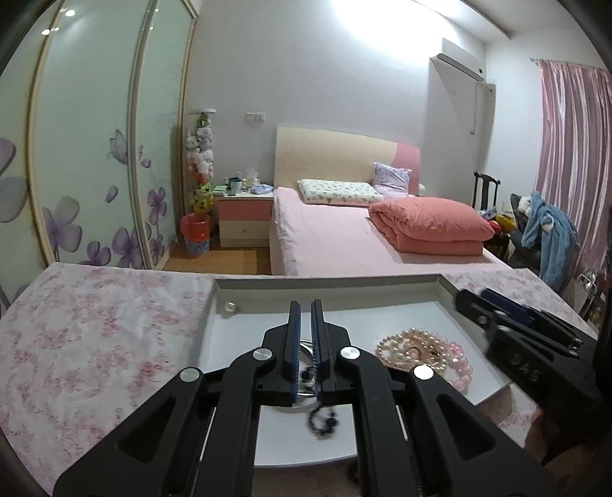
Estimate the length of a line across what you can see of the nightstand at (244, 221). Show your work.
Physical size ~ 46.3 cm
Edges: (244, 192), (245, 247)
Apparent size = sqrt((245 - 244)**2 + (247 - 192)**2) = 55 px
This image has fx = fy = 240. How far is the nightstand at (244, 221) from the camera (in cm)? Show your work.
Distance from the camera = focal length * physical size / apparent size = 240 * 46.3 / 55 = 202.0 cm
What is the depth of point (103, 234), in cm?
86.6
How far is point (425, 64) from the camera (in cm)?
174.7
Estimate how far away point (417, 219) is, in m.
1.094
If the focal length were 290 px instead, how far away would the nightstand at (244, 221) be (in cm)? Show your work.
Distance from the camera = focal length * physical size / apparent size = 290 * 46.3 / 55 = 244.1 cm
